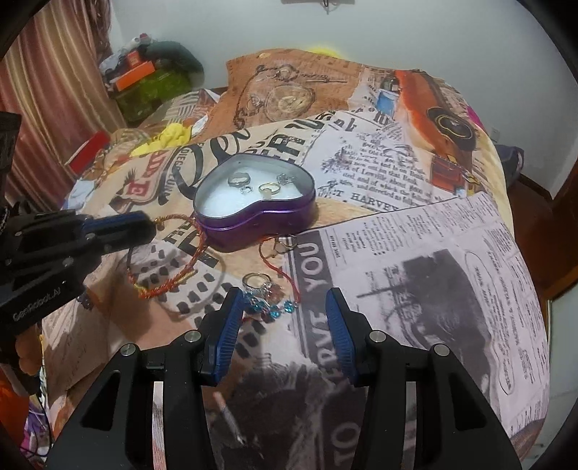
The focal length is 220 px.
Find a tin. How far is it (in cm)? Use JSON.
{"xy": [260, 221], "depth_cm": 17.1}
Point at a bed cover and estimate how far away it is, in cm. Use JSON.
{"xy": [415, 253], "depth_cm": 15.8}
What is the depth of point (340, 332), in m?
0.088
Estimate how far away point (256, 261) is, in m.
0.171
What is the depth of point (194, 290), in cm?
15.2
